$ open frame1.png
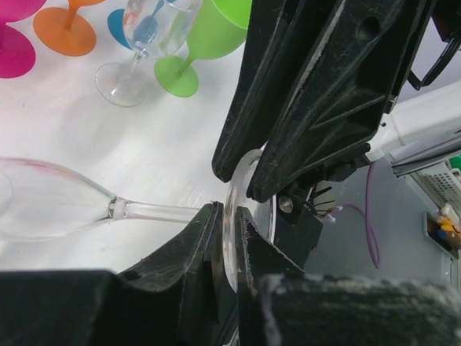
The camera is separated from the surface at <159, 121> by 488 mm.
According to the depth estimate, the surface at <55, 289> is 33 mm from the camera.
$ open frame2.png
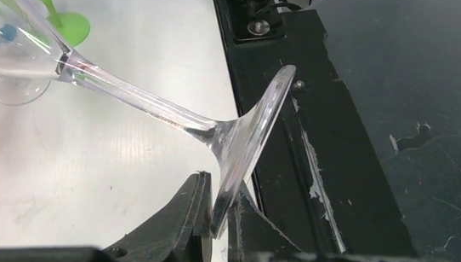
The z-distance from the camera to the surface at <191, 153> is 404 mm.
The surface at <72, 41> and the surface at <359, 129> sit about 382 mm from each other.
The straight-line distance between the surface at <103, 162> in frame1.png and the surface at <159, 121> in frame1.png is 107 mm.
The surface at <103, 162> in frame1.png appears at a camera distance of 421 mm.
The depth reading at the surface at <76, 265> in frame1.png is 364 mm.
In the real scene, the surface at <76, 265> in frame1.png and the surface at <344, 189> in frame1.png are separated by 508 mm, point to point.
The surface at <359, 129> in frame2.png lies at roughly 420 mm from the camera.
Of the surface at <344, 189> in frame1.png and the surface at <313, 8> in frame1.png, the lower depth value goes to the surface at <313, 8> in frame1.png.
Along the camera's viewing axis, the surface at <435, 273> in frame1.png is 772 mm out.
